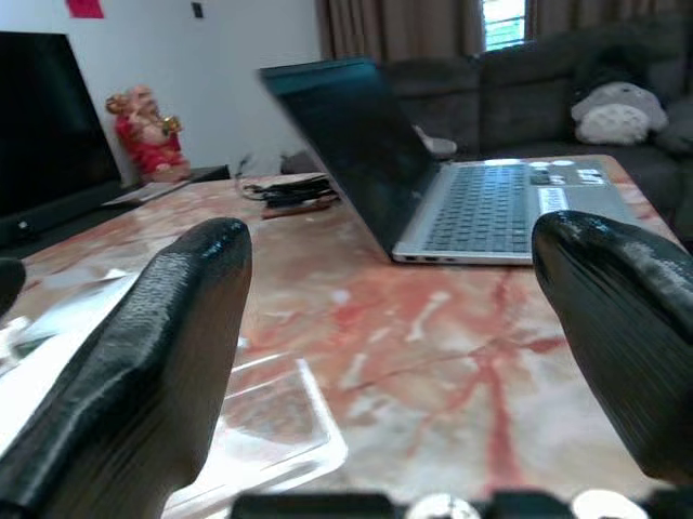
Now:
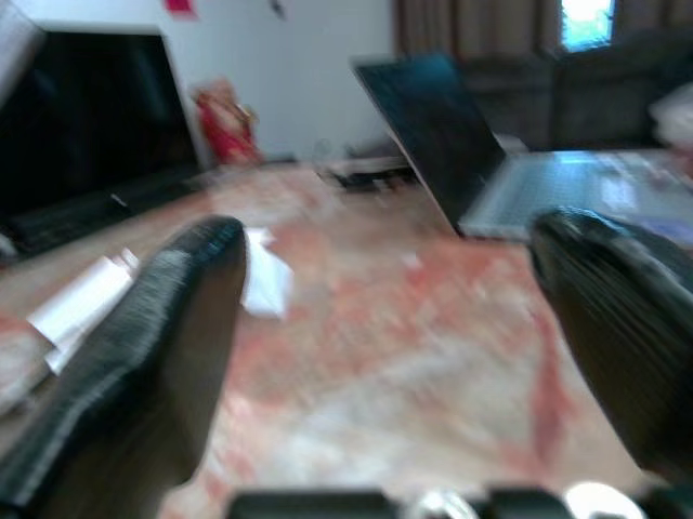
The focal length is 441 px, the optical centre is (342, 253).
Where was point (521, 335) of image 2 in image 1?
[465, 389]
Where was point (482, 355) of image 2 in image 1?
[422, 420]
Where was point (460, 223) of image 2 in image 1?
[394, 248]
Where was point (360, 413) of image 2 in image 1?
out of view
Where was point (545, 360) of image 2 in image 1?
[493, 422]
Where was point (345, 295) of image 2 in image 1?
[266, 346]
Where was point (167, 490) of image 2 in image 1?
on the gripper
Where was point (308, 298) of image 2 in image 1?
hidden
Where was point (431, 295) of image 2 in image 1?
[363, 340]
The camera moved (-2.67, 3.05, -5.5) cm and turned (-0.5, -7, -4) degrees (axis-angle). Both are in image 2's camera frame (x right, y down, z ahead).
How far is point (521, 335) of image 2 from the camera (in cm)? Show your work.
Same point in image 1: (465, 389)
Lens distortion: small
Without the rotation = (465, 389) rotated by (0.5, 7, 4) degrees = (515, 401)
Shift in y = 401 - 335 = 66 px
Pixels from centre = 401 - 253 = 148 px
Depth = (focal length * move down - pixels from centre * move ahead) / shift = (441 * 3.05 - 148 * (-5.5)) / 66 = (1345.05 - (-814)) / 66 = 2159.05 / 66 = 32.7 cm
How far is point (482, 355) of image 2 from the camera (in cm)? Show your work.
Same point in image 1: (422, 420)
Lens distortion: small
Without the rotation = (422, 420) rotated by (0.5, 7, 4) degrees = (467, 428)
Shift in y = 428 - 355 = 73 px
Pixels from centre = 428 - 253 = 175 px
Depth = (focal length * move down - pixels from centre * move ahead) / shift = (441 * 3.05 - 175 * (-5.5)) / 73 = (1345.05 - (-962.5)) / 73 = 2307.55 / 73 = 31.6 cm
